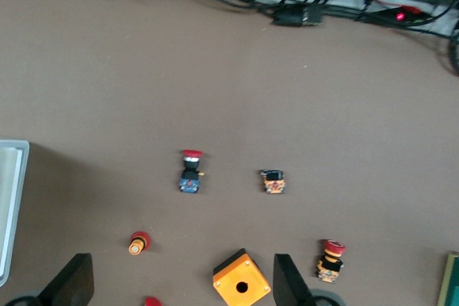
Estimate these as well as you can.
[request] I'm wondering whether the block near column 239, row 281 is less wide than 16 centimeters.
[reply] Yes
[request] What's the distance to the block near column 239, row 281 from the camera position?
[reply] 54.3 centimeters
